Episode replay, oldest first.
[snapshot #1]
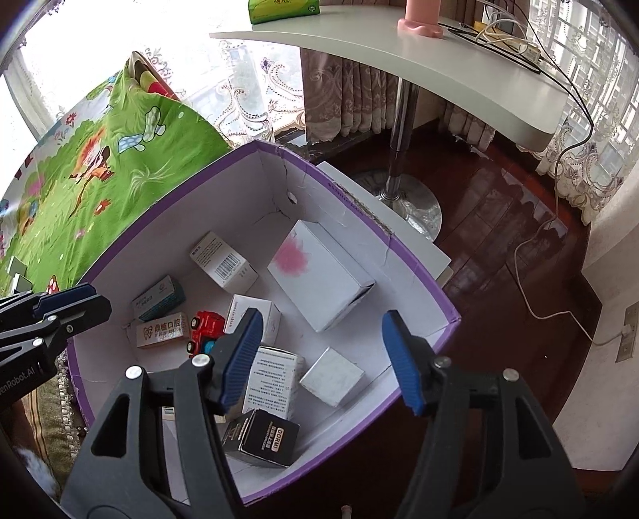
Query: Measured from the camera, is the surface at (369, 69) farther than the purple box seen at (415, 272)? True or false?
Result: true
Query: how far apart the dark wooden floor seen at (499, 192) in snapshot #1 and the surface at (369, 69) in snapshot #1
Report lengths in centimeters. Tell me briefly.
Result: Roughly 90.9 cm.
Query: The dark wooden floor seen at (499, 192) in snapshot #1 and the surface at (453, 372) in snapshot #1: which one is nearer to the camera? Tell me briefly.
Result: the surface at (453, 372) in snapshot #1
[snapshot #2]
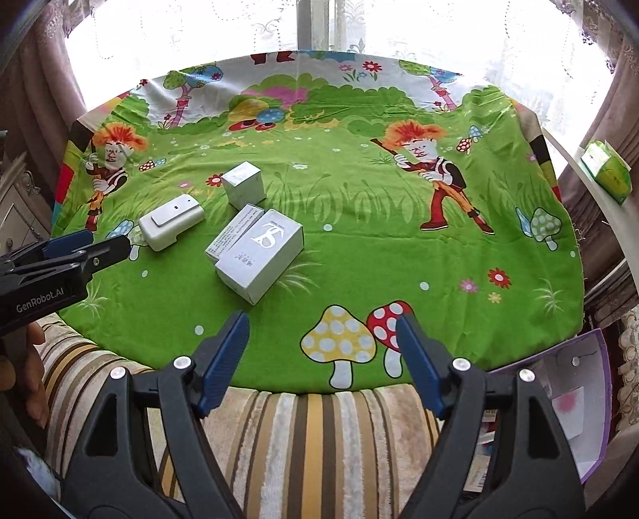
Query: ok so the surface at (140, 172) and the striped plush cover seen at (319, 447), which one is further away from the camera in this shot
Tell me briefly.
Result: The surface at (140, 172) is deeper.
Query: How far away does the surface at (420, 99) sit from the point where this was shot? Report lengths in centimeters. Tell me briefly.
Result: That's 42.4 cm.
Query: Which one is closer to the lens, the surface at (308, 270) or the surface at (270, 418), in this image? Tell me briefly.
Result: That's the surface at (270, 418).
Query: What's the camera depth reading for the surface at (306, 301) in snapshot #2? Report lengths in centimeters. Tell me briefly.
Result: Roughly 22.6 cm.
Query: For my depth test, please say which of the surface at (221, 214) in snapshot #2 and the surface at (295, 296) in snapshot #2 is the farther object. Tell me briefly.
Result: the surface at (221, 214) in snapshot #2
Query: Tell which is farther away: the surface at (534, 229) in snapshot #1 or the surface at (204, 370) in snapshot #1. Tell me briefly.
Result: The surface at (534, 229) in snapshot #1 is farther.
